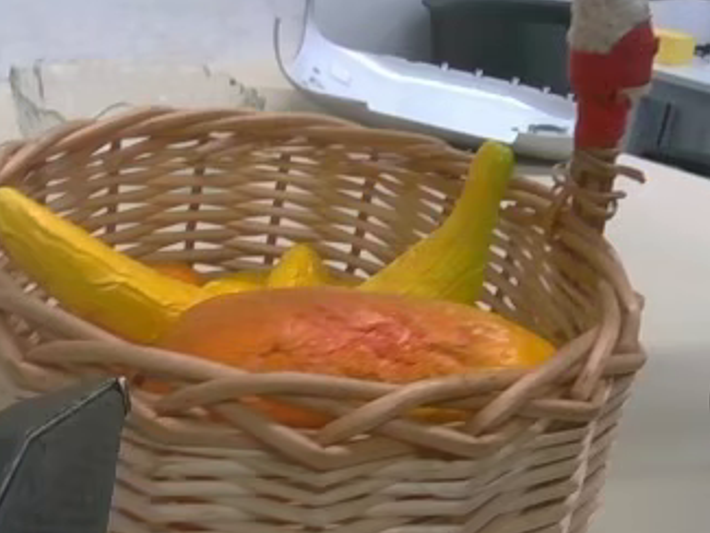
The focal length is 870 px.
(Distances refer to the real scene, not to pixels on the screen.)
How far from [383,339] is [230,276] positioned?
0.166 m

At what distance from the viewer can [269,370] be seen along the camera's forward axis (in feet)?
0.547

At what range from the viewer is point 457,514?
173 millimetres

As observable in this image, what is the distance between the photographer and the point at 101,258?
210 mm

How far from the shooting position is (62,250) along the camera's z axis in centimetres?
20.4

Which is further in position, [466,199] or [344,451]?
[466,199]

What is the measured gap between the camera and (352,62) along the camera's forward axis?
82.9cm

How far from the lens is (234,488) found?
160 millimetres

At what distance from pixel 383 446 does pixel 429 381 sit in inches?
0.59

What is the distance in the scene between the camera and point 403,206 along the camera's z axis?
32.2cm

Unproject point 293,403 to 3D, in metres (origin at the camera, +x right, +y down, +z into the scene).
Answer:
(-0.011, 0.025, 0.157)

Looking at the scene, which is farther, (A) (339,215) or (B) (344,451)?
(A) (339,215)

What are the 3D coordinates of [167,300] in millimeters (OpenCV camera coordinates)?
(-46, 9, 212)

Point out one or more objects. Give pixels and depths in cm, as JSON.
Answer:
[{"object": "banana", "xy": [97, 263], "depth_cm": 20.8}]

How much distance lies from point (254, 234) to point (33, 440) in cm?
26.6

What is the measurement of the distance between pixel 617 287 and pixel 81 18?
656mm

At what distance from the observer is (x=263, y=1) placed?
87.1 centimetres

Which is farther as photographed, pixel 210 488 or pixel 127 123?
pixel 127 123
